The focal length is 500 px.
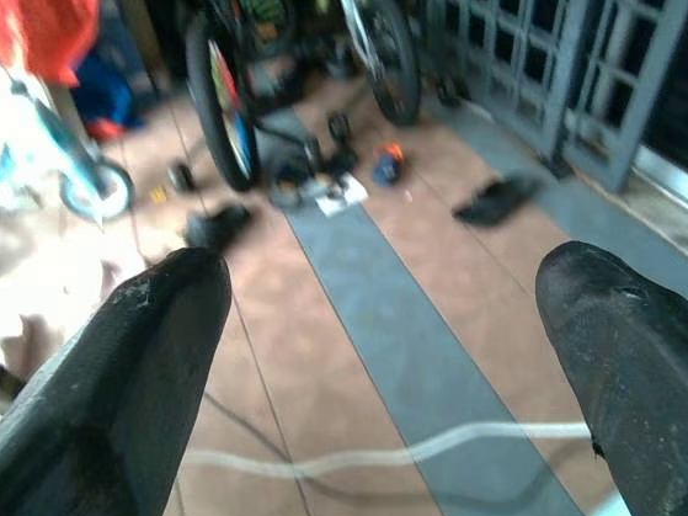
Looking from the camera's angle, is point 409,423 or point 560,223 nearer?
point 409,423

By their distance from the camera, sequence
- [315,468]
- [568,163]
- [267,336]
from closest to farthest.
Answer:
[315,468] < [267,336] < [568,163]

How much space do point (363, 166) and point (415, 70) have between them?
0.272m

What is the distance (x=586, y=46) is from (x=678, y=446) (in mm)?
1211

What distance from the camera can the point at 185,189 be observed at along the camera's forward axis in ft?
4.322

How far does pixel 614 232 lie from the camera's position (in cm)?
107.2

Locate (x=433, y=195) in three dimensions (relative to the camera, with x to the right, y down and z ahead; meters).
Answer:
(0.219, -0.154, 1.209)

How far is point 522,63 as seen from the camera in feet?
4.045

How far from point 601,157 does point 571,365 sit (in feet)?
4.052

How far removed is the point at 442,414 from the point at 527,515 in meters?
0.196

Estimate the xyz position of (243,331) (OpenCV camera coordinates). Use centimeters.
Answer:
(-20.3, 14.8, 101.9)

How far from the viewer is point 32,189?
4.647 feet

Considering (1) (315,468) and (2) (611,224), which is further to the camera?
(2) (611,224)

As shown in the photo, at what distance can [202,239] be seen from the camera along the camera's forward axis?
44.24 inches

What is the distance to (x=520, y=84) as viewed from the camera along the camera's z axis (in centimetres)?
126.5

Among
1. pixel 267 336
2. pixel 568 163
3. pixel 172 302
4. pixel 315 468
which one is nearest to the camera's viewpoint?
pixel 172 302

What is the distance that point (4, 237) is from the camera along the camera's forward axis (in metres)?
1.313

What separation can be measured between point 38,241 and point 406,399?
1012mm

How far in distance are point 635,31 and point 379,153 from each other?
2.094 ft

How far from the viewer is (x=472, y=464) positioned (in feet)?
2.653

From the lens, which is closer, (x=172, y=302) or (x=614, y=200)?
(x=172, y=302)

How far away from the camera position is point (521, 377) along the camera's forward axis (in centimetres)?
89.0

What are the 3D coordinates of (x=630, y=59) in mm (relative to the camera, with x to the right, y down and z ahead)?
(607, -419, 1021)
